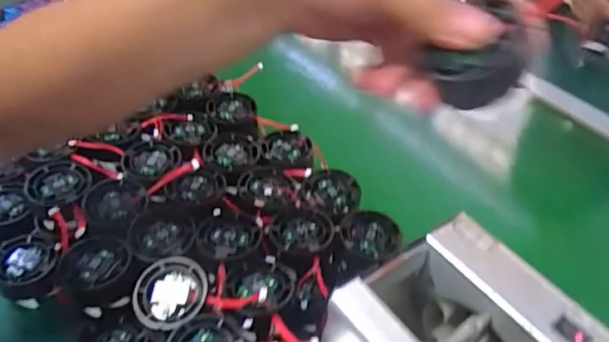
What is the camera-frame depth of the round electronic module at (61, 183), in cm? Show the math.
Edge pixels: (24, 188), (91, 179)
True size parallel to the image plane ≈ 5.9 cm
Apparent size = √((91 - 24)² + (188 - 179)²) = 68 px
Focal length ≈ 550 px
Depth = focal length × true size / apparent size = 550 × 5.9 / 68 = 47.7 cm
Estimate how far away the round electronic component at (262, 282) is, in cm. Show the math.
Edge pixels: (226, 288), (294, 287)
True size parallel to the image plane ≈ 5.2 cm
Apparent size = √((294 - 226)² + (288 - 287)²) = 68 px
Depth = focal length × true size / apparent size = 550 × 5.2 / 68 = 42.1 cm
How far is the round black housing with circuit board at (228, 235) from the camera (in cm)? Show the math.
Edge pixels: (195, 238), (261, 238)
True size parallel to the image plane ≈ 5.3 cm
Apparent size = 261 - 195 = 66 px
Depth = focal length × true size / apparent size = 550 × 5.3 / 66 = 44.2 cm
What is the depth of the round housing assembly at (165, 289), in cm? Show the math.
Edge pixels: (132, 293), (207, 293)
True size parallel to the image plane ≈ 5.4 cm
Apparent size = 207 - 132 = 75 px
Depth = focal length × true size / apparent size = 550 × 5.4 / 75 = 39.6 cm
